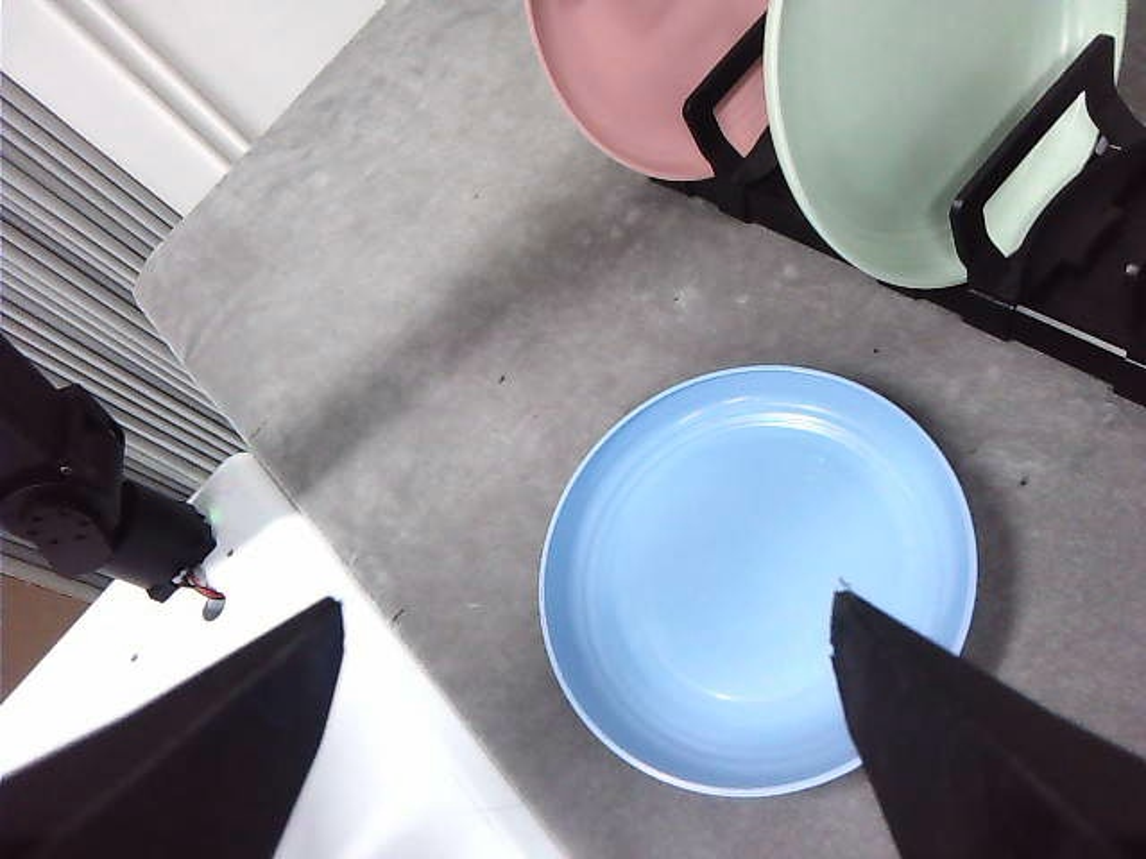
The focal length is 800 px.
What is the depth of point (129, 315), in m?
1.49
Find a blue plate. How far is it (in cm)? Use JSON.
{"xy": [758, 487], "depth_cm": 39.5}
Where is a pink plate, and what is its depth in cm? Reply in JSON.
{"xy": [622, 61], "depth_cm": 47.3}
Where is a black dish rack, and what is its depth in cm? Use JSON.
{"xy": [1064, 296], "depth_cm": 37.0}
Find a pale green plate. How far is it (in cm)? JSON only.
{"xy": [892, 93], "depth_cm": 35.9}
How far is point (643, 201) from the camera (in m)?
0.54
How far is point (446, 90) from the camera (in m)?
0.71
